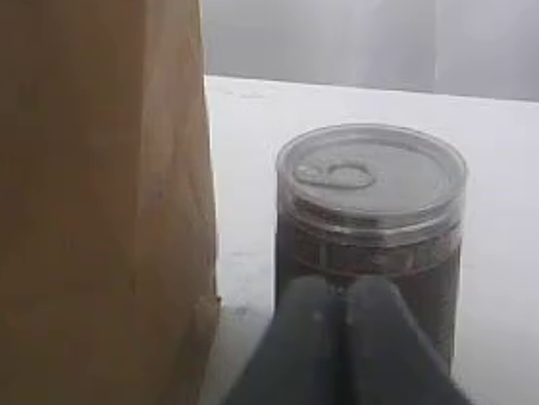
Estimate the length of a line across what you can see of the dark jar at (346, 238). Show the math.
True span ≈ 7.2 cm
Opposite edges: (276, 233), (460, 248)
Apparent span = √((460 − 276)² + (248 − 233)²) = 185 px
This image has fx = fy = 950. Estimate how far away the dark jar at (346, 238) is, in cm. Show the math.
Depth = focal length × true span / apparent span = 950 × 7.2 / 185 = 37.0 cm
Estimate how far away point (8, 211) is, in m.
0.283
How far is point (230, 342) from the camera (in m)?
0.465
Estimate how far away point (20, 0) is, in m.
0.251
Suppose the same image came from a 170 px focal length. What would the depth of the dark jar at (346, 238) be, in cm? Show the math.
Depth = focal length × true span / apparent span = 170 × 7.2 / 185 = 6.6 cm
